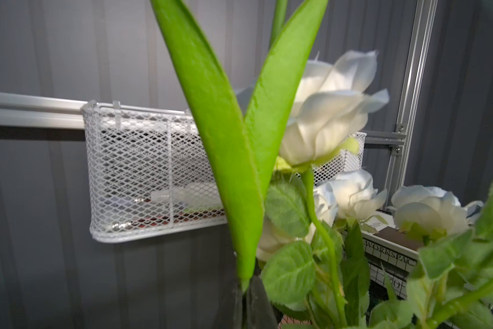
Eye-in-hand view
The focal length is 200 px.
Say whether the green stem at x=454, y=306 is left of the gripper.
no
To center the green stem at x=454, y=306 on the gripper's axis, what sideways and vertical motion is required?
Move 12.7 centimetres right and 3.0 centimetres down.
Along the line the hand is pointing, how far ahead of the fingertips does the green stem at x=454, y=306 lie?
I'd say 1.0 centimetres.
